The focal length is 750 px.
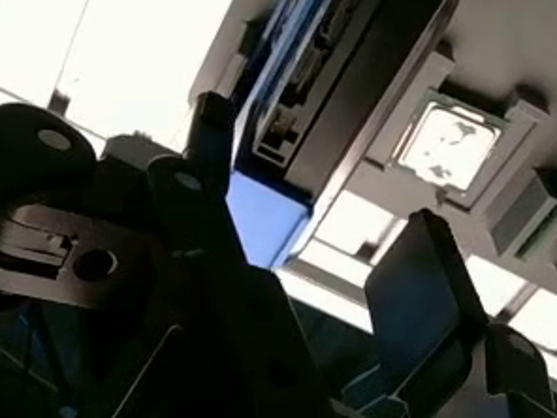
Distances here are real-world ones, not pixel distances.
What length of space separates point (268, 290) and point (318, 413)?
0.020m

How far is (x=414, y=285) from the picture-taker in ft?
0.471

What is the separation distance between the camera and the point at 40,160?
10.1 cm

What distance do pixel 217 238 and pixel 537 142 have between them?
0.239 meters

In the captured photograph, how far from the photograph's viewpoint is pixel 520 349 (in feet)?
0.405

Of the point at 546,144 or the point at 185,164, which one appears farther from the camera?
the point at 546,144

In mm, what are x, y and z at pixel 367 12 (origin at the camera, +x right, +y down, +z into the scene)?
(18, -40, 155)

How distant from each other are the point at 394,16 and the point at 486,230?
0.204 meters

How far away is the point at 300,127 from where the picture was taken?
0.167 meters

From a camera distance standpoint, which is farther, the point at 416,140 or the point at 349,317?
the point at 349,317

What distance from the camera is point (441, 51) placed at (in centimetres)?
29.6

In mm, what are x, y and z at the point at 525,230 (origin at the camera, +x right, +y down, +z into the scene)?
(104, 9, 317)

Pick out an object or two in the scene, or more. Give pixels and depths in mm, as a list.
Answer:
- disk [362, 8]: 155 mm

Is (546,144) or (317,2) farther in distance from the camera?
(546,144)

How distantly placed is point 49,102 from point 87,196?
244 millimetres

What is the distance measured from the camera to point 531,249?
0.321 metres

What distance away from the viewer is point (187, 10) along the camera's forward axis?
310 mm

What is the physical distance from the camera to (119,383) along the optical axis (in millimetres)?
93
